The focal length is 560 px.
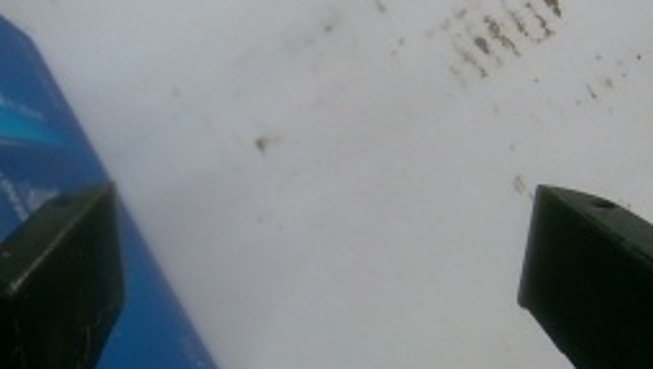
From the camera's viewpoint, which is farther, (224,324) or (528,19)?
(528,19)

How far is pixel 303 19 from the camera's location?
0.318 meters

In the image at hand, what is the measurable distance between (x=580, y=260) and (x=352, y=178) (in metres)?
0.223

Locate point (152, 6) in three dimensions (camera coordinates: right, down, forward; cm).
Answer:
(-10.1, -10.3, 31.4)

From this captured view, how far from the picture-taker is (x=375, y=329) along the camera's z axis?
1.009 feet

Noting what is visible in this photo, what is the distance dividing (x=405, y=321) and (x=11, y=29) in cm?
26.3

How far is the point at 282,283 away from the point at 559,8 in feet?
0.711

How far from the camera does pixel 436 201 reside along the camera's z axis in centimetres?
31.4

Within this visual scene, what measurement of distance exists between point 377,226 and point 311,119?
0.231 feet

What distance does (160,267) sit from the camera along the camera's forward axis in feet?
0.991

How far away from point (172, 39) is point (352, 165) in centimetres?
12.5

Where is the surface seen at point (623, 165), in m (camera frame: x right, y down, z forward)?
(0.161, -0.010, 0.321)

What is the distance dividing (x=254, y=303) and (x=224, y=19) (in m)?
0.162

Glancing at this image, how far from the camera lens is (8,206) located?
16.8 centimetres

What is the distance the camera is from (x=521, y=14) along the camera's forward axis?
12.76 inches

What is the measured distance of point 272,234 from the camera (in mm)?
308

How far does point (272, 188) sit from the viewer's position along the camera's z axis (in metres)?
0.310

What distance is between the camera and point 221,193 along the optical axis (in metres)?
0.308

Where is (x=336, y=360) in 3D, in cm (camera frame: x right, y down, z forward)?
(0.5, 9.6, 30.5)
